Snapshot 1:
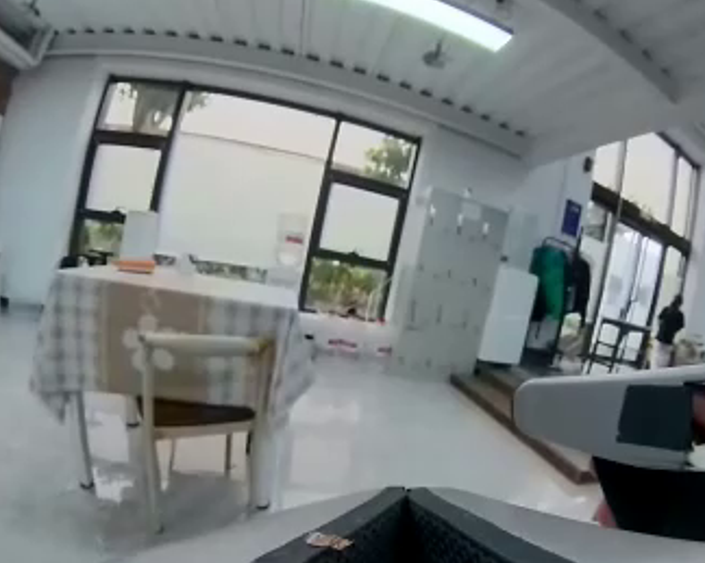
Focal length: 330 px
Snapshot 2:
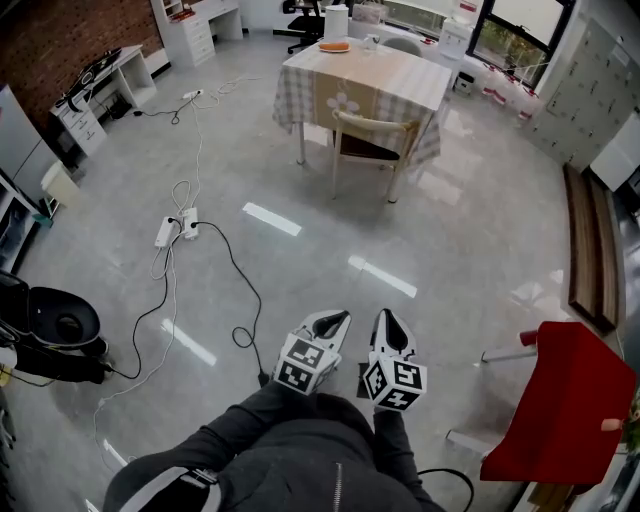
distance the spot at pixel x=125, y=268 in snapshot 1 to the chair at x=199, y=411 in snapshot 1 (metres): 0.63
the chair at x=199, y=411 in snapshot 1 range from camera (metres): 0.95
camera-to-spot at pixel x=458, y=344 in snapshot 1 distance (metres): 3.11
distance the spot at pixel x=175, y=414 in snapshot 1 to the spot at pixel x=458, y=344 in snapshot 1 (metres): 2.73
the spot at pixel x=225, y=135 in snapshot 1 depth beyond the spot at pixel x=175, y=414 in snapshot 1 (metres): 2.55
